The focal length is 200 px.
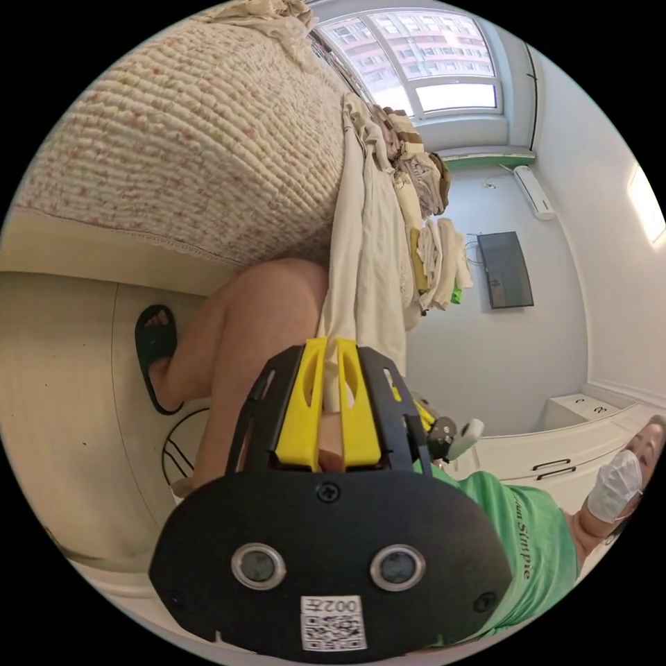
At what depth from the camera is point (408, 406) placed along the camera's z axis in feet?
0.256

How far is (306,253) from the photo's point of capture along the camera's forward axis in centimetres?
27.3

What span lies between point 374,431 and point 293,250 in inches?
10.34

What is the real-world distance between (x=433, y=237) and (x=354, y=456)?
821mm

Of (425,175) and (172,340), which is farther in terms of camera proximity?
(425,175)

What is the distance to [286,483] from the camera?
0.155ft

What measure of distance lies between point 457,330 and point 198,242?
8.192 feet

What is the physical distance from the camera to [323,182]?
17.8 centimetres

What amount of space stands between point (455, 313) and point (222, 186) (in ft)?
8.264

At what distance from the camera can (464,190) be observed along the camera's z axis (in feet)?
6.316

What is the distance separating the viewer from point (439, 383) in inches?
85.70

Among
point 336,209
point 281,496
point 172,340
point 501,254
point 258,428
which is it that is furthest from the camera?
point 501,254

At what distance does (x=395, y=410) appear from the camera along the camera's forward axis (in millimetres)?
76

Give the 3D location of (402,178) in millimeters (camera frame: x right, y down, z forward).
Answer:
(305, -733, 683)

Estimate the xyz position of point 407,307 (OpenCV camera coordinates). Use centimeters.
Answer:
(28.8, -13.0, 74.9)

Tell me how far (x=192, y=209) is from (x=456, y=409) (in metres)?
2.644

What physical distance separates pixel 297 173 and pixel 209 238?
0.126 meters

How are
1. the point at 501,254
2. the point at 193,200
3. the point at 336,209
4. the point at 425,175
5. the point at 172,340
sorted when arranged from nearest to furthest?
the point at 193,200 < the point at 336,209 < the point at 172,340 < the point at 425,175 < the point at 501,254

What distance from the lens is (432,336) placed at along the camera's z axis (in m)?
2.260

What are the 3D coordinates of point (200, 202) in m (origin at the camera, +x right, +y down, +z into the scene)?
(-0.132, -0.134, 0.134)

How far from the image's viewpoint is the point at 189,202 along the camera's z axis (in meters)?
0.128

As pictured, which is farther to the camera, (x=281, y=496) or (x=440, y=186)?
(x=440, y=186)

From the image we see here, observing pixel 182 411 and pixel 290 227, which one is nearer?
pixel 290 227
